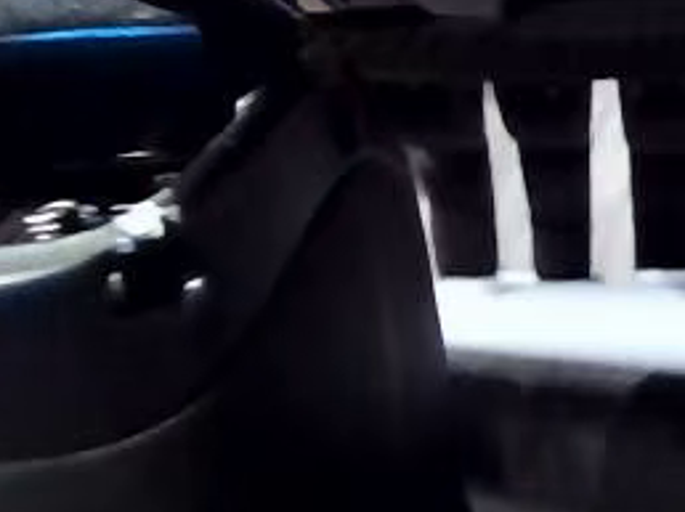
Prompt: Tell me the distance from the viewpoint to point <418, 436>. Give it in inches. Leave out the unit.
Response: 2.5

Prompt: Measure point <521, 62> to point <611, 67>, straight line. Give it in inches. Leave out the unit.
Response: 0.3

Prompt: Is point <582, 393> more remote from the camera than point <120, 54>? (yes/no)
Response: Yes.

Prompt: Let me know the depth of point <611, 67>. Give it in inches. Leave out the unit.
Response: 2.4

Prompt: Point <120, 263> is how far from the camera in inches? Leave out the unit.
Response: 1.8

